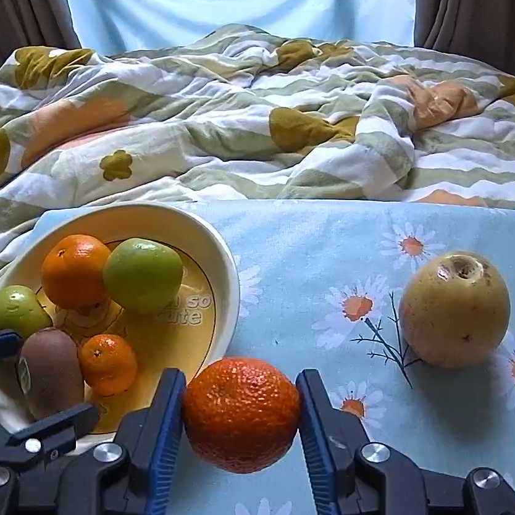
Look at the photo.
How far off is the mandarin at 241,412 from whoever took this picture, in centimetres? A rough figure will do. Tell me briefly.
The mandarin at 241,412 is at a depth of 10 centimetres.
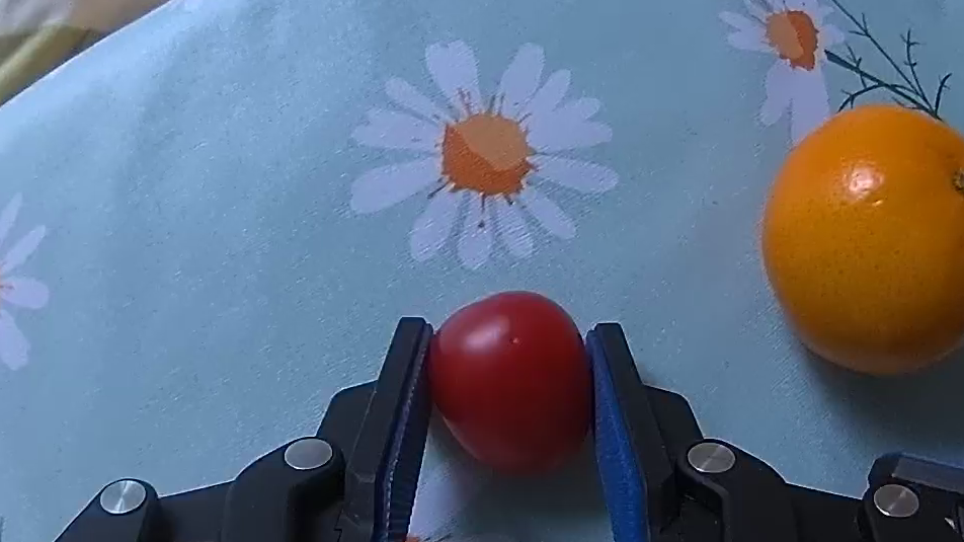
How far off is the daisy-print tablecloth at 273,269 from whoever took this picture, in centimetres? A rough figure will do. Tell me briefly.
The daisy-print tablecloth at 273,269 is at a depth of 13 centimetres.
